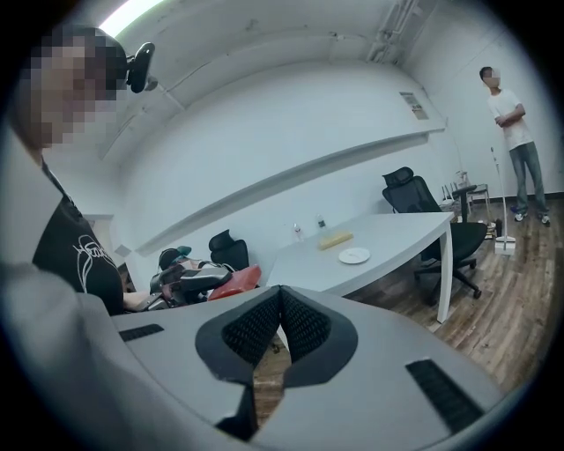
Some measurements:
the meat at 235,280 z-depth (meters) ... 0.15
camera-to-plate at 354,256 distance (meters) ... 0.53
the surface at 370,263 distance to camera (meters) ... 0.43
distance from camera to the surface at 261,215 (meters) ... 1.41
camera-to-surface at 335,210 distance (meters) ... 1.37
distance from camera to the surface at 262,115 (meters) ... 1.23
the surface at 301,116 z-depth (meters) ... 1.21
